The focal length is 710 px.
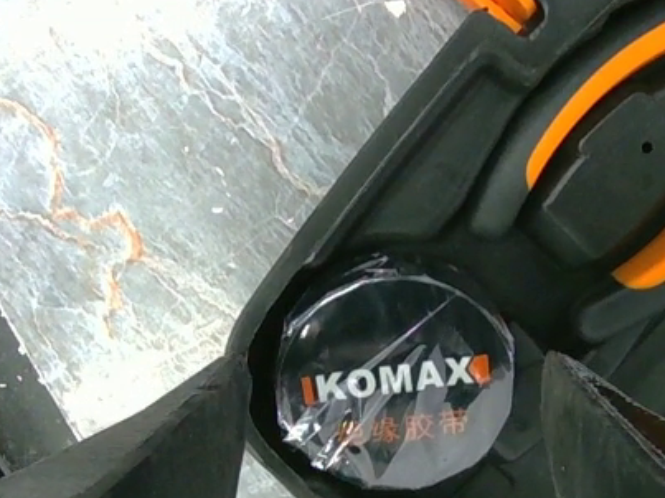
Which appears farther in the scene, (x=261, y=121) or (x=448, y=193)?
(x=261, y=121)

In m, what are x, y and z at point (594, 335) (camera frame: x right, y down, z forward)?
(0.061, 0.020, 0.160)

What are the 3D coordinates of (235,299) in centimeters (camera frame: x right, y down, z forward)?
(-2.5, 1.3, 18.9)

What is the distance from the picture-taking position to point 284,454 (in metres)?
0.16

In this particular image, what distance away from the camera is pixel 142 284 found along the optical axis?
18.9 cm

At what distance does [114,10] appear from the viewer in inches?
6.99

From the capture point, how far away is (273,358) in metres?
0.16

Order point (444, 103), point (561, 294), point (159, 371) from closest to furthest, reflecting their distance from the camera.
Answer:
point (444, 103), point (561, 294), point (159, 371)

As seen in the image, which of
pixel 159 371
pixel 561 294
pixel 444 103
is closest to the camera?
pixel 444 103

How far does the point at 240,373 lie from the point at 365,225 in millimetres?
41

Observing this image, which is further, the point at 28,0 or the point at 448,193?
the point at 28,0

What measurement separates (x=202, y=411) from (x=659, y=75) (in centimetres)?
12.2

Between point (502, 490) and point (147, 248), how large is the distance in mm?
114

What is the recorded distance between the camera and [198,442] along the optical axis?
0.11m

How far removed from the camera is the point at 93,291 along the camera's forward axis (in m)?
0.19

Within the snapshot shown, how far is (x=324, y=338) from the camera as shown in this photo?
0.482 ft

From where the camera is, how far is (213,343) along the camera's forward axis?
191 mm

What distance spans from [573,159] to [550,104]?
15 millimetres

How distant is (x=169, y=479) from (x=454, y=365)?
0.07 m

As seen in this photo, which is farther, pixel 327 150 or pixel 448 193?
pixel 327 150

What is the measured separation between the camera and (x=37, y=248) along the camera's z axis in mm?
189

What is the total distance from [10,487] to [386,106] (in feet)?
0.41

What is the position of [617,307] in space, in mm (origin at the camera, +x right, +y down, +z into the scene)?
(66, 13, 158)
